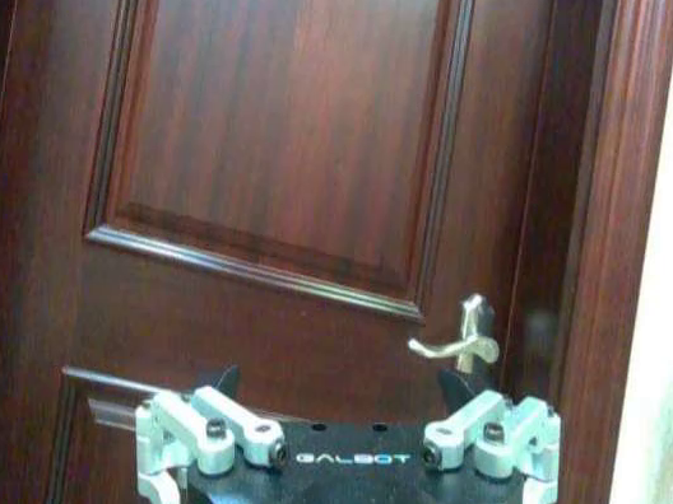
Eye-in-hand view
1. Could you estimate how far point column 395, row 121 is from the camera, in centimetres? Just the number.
56.8
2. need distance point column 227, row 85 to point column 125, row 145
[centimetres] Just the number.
14.0
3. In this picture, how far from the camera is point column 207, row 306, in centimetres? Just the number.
53.0
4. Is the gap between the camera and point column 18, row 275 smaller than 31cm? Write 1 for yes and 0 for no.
0
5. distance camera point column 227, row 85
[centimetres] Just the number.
53.3
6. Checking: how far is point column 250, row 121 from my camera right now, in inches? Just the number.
21.2
